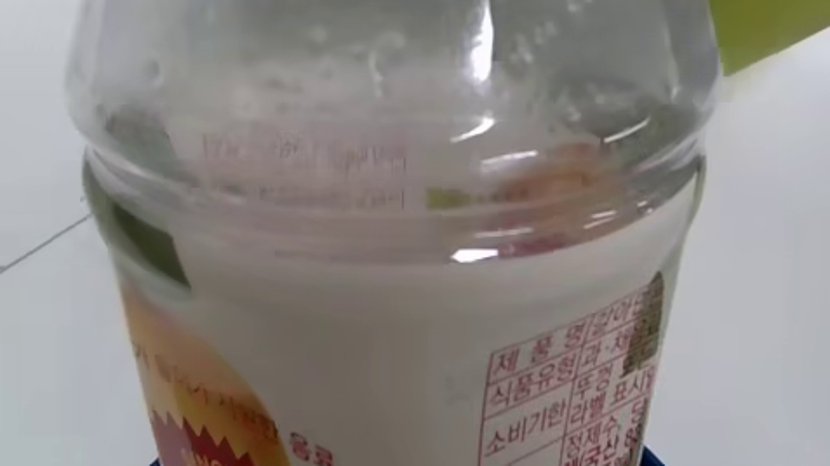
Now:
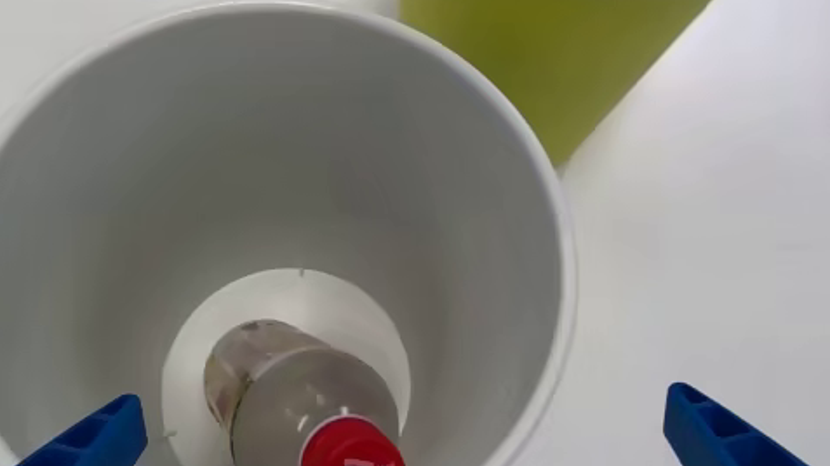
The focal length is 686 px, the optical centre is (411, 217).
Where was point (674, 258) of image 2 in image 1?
[748, 224]
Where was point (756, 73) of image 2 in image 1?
out of view
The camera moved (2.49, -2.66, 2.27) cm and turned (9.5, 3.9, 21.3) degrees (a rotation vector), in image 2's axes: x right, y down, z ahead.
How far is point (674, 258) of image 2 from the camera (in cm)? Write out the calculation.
Same point in image 1: (748, 224)
Lens distortion: small
Without the rotation = (748, 224) rotated by (-9.5, -3.9, -21.3) degrees = (694, 222)
Disparity in y = 222 - 258 = -36 px
Pixels from centre = 222 - 217 = 5 px
Depth = (focal length · move down - pixels from centre · move ahead) / disparity = (686 · (-2.66) - 5 · 2.27) / (-36) = (-1824.76 - 11.35) / (-36) = -1836.11 / (-36) = 51.0 cm
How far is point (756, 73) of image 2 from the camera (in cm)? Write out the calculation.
Same point in image 1: out of view, so can't triangulate
Depth ≈ 59.7 cm
